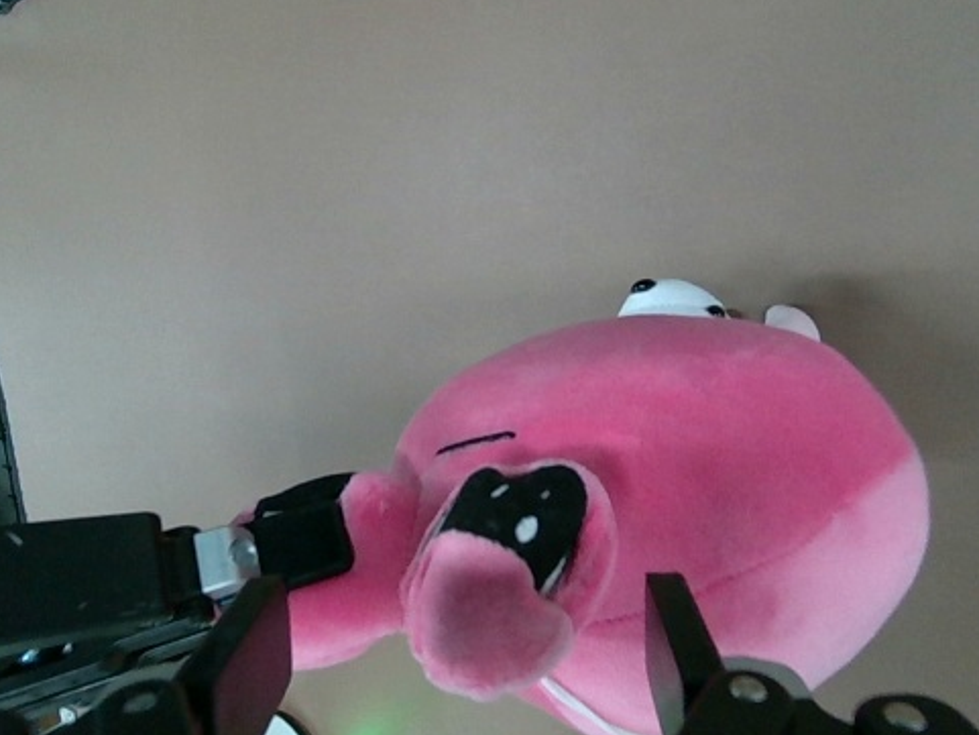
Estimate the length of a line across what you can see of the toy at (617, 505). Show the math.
Actual size ~ 15.3 cm
Endpoints: (398, 450), (911, 580)
Size in pixels = sqrt((911 - 398)**2 + (580 - 450)**2) = 529 px
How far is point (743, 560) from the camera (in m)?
0.189
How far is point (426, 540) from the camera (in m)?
0.203
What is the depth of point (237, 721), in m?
0.125
